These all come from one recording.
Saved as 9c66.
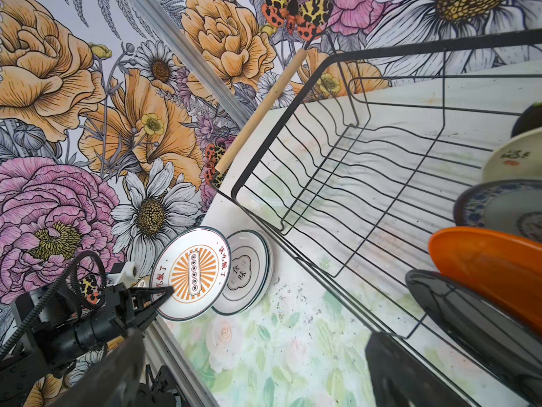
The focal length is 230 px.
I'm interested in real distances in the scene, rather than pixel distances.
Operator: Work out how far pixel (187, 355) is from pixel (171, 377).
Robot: 5.4 centimetres
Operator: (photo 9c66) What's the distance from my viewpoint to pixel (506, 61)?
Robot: 41.8 centimetres
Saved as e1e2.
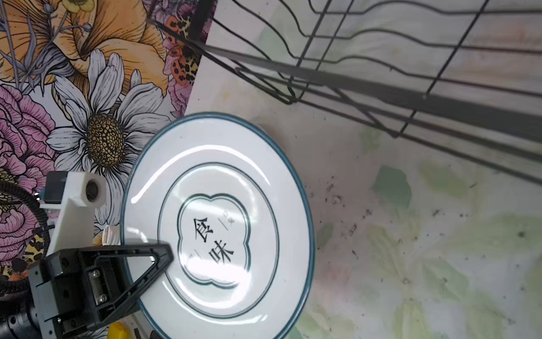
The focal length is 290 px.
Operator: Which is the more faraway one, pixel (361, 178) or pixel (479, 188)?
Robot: Pixel (361, 178)
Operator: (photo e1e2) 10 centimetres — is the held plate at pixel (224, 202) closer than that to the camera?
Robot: No
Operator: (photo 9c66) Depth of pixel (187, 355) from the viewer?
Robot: 51.3 centimetres
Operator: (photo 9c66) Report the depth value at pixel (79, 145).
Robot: 54.2 centimetres
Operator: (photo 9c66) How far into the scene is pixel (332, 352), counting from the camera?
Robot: 35.0 centimetres
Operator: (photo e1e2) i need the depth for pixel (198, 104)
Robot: 60.2 centimetres
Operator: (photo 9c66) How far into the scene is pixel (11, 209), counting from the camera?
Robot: 46.5 centimetres
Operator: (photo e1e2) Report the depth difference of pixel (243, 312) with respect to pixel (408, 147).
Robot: -7.6 centimetres
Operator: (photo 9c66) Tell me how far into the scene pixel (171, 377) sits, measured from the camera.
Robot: 49.6 centimetres
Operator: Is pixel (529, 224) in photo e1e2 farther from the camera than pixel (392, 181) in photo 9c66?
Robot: No
